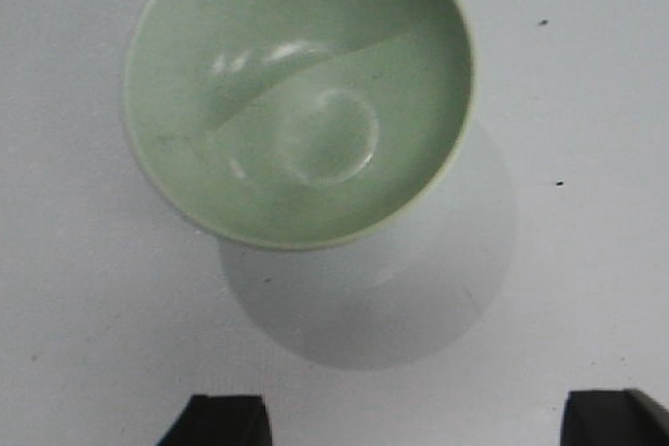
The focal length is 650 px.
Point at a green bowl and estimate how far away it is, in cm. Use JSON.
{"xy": [297, 92], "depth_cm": 31.9}
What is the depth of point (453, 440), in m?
0.289
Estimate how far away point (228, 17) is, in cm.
29.1
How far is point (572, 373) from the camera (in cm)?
29.4
